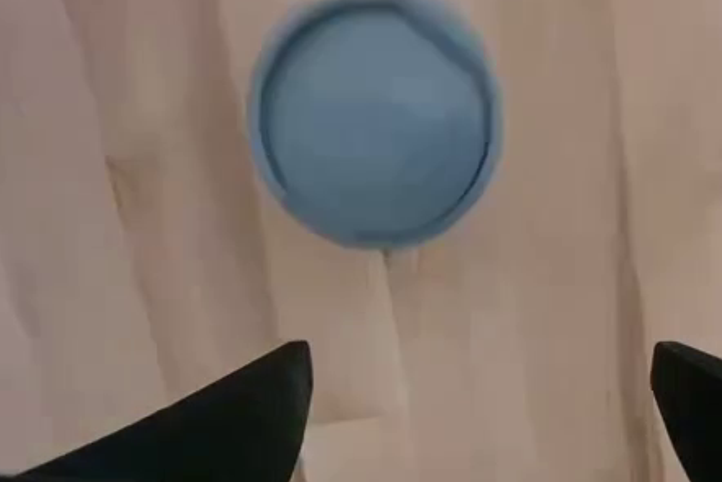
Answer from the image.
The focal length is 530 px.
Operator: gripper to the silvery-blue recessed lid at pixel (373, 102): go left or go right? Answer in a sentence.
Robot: The silvery-blue recessed lid at pixel (373, 102) is positioned to the gripper's left.
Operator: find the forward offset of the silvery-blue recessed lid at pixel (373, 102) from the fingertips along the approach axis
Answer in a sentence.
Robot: Along where the gripper points, the separation between its tips and the silvery-blue recessed lid at pixel (373, 102) is 4 cm.
